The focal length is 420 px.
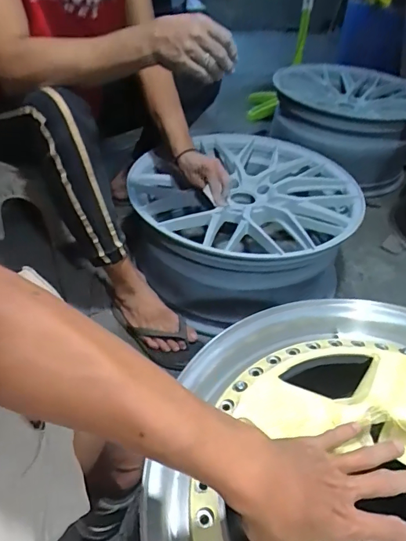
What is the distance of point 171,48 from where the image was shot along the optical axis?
0.640m

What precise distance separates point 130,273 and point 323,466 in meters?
0.654

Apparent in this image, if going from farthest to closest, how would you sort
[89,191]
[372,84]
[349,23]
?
[349,23]
[372,84]
[89,191]

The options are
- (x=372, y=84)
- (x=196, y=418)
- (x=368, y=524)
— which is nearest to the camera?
(x=196, y=418)

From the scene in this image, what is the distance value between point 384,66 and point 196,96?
1.049 metres

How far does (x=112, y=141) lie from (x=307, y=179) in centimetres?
74.2

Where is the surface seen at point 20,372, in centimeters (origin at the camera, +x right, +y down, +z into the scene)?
(-10.3, 5.8, 23.8)

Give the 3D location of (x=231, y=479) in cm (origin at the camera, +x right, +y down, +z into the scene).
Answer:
(1.8, 13.1, 26.4)

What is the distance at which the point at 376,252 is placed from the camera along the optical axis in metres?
1.238

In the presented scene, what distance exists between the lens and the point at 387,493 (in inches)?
13.70

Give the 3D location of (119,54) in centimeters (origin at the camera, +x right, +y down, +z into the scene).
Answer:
(-13.1, -34.0, 66.5)

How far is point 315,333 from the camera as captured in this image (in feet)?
1.795

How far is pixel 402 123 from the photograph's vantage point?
1319 millimetres

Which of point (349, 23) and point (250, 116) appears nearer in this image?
point (349, 23)

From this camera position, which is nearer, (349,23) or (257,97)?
(349,23)

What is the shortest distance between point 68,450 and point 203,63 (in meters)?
0.567

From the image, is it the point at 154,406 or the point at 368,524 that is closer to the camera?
the point at 154,406

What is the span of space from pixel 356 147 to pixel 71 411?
1.385 metres

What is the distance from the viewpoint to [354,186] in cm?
103.0

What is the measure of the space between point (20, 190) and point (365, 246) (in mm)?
972

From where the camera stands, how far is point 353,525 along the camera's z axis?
31.0 cm

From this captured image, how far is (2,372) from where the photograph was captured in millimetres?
236

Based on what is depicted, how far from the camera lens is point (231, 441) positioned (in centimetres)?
28.0
